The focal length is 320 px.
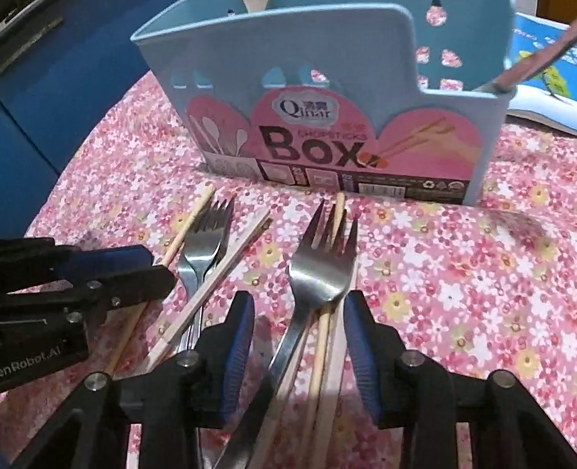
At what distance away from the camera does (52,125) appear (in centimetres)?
43.6

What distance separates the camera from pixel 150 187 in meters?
0.22

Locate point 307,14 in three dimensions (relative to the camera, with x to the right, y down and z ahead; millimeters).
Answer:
(6, -78, 92)

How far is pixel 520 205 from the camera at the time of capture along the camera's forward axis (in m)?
0.16

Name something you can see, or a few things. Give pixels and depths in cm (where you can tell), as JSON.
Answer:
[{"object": "metal handle", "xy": [568, 42]}, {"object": "light blue utensil box", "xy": [326, 89], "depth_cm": 12.1}, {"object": "steel fork", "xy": [324, 269], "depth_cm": 14.0}]

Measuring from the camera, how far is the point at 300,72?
0.12 metres

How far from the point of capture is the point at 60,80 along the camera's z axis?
0.40 m

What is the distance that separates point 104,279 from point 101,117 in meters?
0.51

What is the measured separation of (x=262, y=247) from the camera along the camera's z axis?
169 mm

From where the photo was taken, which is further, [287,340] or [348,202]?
[348,202]

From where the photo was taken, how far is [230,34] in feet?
0.36

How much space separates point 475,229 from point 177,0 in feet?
1.97

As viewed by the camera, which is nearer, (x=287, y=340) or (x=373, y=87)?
(x=373, y=87)

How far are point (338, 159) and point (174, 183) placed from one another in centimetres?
12.3

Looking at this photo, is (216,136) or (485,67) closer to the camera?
(485,67)

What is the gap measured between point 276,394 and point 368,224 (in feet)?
0.31

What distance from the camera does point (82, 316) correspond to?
103mm

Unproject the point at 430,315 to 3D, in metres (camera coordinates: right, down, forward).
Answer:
(0.063, 0.037, 0.128)
